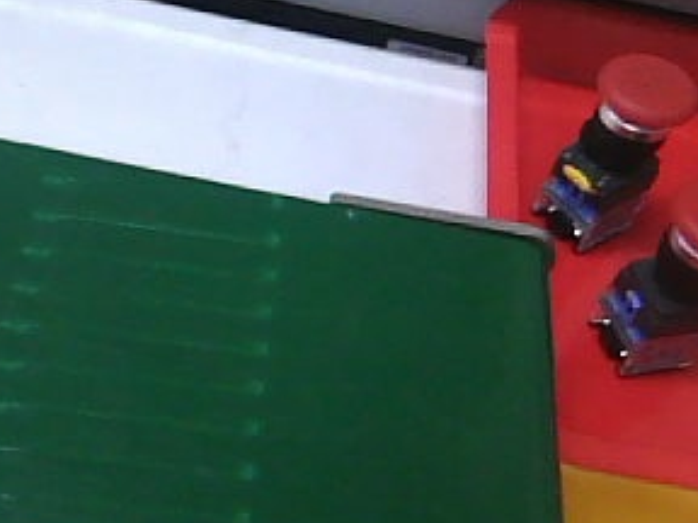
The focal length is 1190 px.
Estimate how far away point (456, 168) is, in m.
0.522
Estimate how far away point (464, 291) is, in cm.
38.6
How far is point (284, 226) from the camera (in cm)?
39.2
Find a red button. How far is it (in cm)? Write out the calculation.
Position in the image: (645, 88)
Endpoints: (599, 92), (696, 92)
Size in pixels = 696 − 599 = 97 px
True size ≈ 3.6 cm
Distance from the camera = focal length × true size ÷ size in pixels = 1190 × 3.6 ÷ 97 = 44.2 cm
